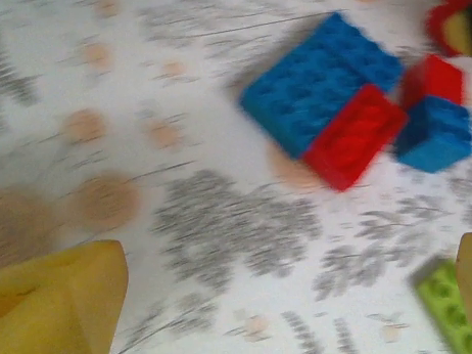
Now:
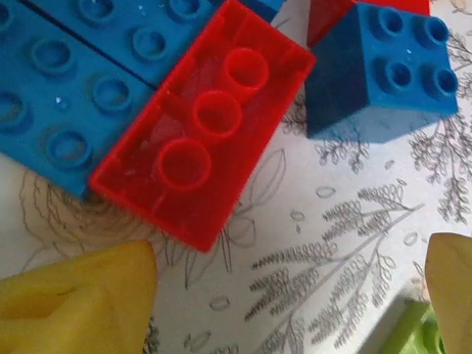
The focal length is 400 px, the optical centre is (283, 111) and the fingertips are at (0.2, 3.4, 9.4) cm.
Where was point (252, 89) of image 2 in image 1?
[377, 124]
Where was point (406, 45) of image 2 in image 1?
[449, 116]
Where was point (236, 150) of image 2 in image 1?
[369, 149]
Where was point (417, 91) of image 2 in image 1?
[452, 136]
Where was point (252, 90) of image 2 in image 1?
[377, 124]
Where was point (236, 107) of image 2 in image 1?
[370, 129]
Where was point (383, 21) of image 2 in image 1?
[439, 104]
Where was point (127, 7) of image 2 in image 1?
[325, 79]
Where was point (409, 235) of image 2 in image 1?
[443, 226]
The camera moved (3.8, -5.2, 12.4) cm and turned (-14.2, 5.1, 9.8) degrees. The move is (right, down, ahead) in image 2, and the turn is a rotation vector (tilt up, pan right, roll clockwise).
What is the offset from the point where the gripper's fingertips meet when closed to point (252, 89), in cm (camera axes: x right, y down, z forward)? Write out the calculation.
Match in image 1: (377, 124)
Lens distortion: small
Corrected for the turn = (377, 124) rotated by (14.2, -5.1, -9.8) degrees = (334, 11)
Shift in x = 334 − 252 = 82 px
Pixels from centre = 334 − 283 = 51 px
Depth = (focal length × move right − pixels from centre × move ahead) / shift = (400 × 3.8 − 51 × 12.4) / 82 = (1520 − 632.4) / 82 = 887.6 / 82 = 10.8 cm
Right of the camera = (x − centre x) × depth / focal length = (252 − 283) × 10.8 / 400 = -0.8 cm
Down from the camera = (y − centre y) × depth / focal length = (89 − 111) × 10.8 / 400 = -0.6 cm
Offset = (right, down, depth) − fingertips = (-0.8, -0.6, 10.8) − (0.2, 3.4, 9.4) = (-1.0, -4.0, 1.4) cm
Between the fingers? no
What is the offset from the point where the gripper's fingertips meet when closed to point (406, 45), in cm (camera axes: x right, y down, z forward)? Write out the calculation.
Match in image 1: (449, 116)
Lens distortion: small
Corrected for the turn = (449, 116) rotated by (14.2, -5.1, -9.8) degrees = (404, -9)
Shift in y = -9 − 45 = -54 px
Pixels from centre = -9 − 111 = -120 px
Depth = (focal length × move down − pixels from centre × move ahead) / shift = (400 × (-5.2) − (-120) × 12.4) / (-54) = (-2080 − (-1488)) / (-54) = -592 / (-54) = 11.0 cm
Right of the camera = (x − centre x) × depth / focal length = (406 − 283) × 11.0 / 400 = 3.4 cm
Down from the camera = (y − centre y) × depth / focal length = (45 − 111) × 11.0 / 400 = -1.8 cm
Offset = (right, down, depth) − fingertips = (3.4, -1.8, 11.0) − (0.2, 3.4, 9.4) = (3.2, -5.2, 1.6) cm
Between the fingers? no
